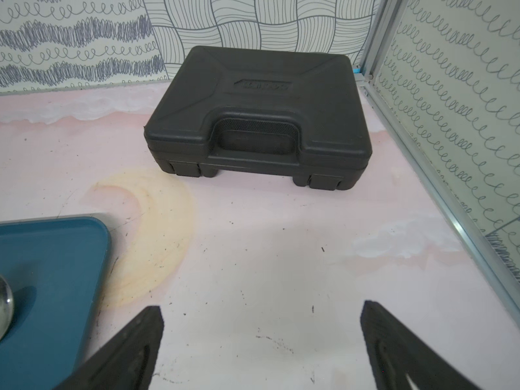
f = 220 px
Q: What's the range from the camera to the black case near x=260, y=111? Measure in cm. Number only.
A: 23.7
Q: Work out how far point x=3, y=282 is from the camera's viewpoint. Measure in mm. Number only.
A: 178
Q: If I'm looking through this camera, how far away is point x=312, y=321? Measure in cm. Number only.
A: 18.4
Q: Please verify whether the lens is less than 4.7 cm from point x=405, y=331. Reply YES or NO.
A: NO
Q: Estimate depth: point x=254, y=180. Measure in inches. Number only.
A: 10.5
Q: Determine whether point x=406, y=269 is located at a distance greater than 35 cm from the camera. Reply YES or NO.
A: NO
